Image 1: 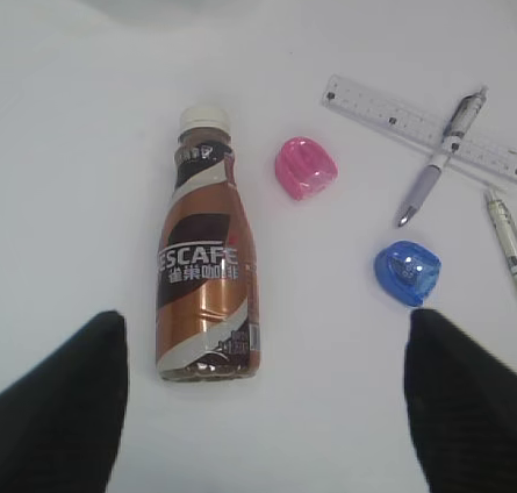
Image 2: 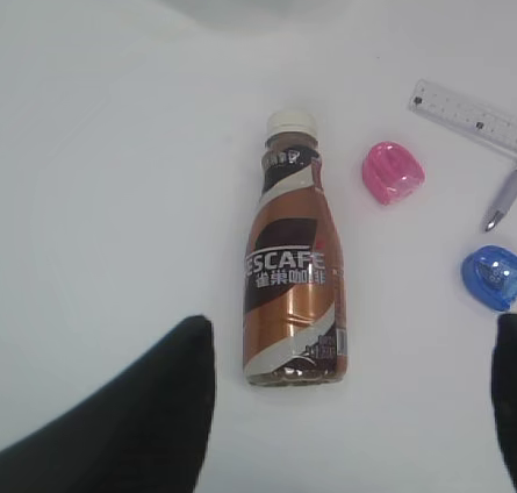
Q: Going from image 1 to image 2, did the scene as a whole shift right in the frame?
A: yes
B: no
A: A
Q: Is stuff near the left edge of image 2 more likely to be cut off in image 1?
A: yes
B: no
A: A
